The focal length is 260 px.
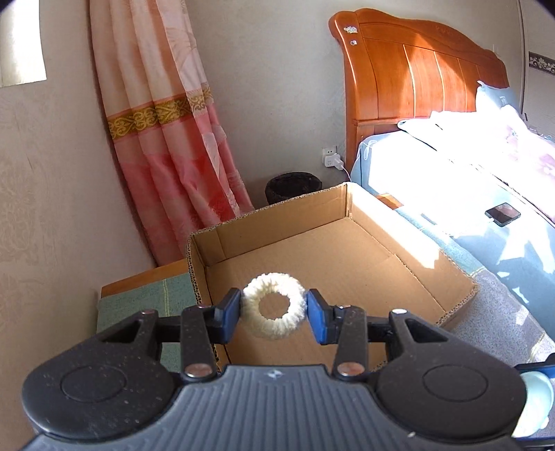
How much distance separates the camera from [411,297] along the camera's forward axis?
26.6 cm

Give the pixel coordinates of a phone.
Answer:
(503, 214)

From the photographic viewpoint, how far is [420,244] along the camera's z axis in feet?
0.868

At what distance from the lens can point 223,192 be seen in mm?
759

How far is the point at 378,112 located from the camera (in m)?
1.000

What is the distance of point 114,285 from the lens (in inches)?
13.88

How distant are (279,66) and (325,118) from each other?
344mm

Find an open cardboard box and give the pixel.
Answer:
[347,257]

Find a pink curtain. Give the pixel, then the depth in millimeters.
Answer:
(167, 132), 599 millimeters

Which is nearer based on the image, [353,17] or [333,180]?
[353,17]

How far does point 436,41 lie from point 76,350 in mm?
1695

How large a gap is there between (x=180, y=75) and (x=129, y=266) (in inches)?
19.53

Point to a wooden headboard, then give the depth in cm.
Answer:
(416, 80), 96.9 cm

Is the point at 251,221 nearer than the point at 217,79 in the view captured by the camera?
Yes

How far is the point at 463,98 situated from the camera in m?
1.075

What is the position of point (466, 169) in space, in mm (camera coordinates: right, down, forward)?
(709, -231, 740)

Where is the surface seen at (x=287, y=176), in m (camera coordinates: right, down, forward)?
(0.059, -0.266, 1.208)

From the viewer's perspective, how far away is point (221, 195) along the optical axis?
761mm

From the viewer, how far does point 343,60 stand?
899 millimetres

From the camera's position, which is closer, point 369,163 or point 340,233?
point 340,233

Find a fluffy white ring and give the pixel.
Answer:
[274,306]

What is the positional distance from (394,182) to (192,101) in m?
0.761
